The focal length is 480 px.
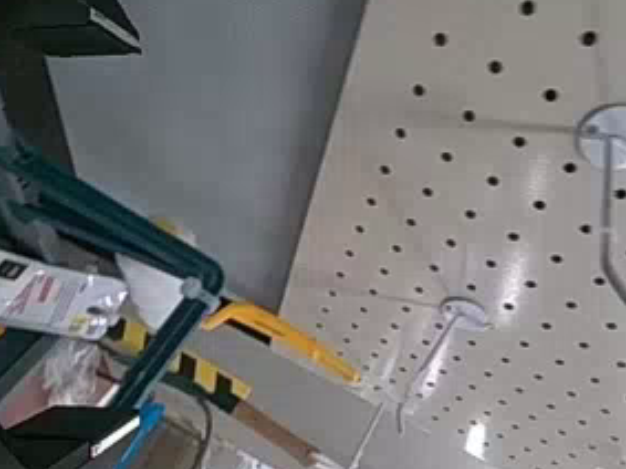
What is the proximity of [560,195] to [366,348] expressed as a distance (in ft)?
0.808

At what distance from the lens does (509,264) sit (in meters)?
0.291

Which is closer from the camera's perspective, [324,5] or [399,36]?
[399,36]

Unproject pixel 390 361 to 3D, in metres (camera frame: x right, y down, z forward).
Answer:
(0.071, 0.117, 0.433)

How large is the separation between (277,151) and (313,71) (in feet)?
0.256

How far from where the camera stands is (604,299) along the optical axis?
10.78 inches

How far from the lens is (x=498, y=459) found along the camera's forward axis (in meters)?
0.471

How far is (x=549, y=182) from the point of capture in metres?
0.242

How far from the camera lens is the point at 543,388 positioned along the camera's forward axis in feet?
1.180

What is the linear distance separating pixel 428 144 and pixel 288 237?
197mm

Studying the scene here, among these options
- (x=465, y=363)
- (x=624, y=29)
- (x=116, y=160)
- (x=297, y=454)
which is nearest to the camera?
(x=624, y=29)

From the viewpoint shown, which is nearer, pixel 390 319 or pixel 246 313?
pixel 246 313

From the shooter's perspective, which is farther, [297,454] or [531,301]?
[297,454]

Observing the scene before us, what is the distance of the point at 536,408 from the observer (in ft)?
1.248

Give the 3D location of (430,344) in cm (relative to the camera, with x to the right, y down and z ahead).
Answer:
(9.7, 9.1, 38.7)

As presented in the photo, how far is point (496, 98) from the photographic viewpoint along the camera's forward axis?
0.227 m

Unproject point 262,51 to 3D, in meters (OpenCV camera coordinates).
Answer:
(-0.031, -0.117, 0.314)

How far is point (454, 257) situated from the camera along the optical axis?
12.20 inches

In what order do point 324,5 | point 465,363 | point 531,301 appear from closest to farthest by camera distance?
point 324,5 → point 531,301 → point 465,363

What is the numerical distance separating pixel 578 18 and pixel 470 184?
0.336ft

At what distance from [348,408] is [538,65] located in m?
1.567

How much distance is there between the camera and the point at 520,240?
0.275 metres

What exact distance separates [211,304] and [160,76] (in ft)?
0.731
